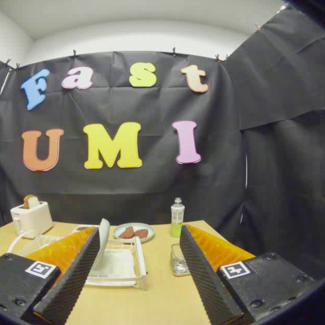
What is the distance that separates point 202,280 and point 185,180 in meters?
0.94

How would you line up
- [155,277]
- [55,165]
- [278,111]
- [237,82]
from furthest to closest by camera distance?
1. [237,82]
2. [55,165]
3. [278,111]
4. [155,277]

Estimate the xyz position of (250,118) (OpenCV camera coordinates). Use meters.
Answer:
(0.592, -0.329, 0.959)

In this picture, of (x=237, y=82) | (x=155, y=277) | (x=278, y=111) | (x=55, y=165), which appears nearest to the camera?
(x=155, y=277)

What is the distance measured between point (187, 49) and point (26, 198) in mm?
1607

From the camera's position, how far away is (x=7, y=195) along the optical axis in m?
0.73

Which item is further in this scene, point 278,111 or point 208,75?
point 208,75

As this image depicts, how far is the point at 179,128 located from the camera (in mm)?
1006

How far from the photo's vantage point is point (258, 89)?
32.12 inches

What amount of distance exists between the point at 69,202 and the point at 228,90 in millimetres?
1402

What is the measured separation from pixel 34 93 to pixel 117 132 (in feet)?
2.34

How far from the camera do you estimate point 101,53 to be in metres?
0.91

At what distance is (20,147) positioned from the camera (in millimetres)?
775

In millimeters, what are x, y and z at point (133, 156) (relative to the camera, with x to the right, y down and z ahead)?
(-169, -41, 950)

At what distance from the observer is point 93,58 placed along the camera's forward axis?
0.90m

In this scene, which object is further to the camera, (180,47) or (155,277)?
(180,47)

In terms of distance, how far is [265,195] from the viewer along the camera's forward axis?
84.0 cm

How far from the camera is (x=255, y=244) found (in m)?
0.83

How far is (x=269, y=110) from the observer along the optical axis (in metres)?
0.78

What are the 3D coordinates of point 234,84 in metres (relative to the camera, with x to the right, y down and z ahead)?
(0.565, -0.669, 1.043)

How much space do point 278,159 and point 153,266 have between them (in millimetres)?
846

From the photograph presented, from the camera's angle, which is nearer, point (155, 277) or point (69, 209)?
point (155, 277)

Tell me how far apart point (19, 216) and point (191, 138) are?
1.04 metres
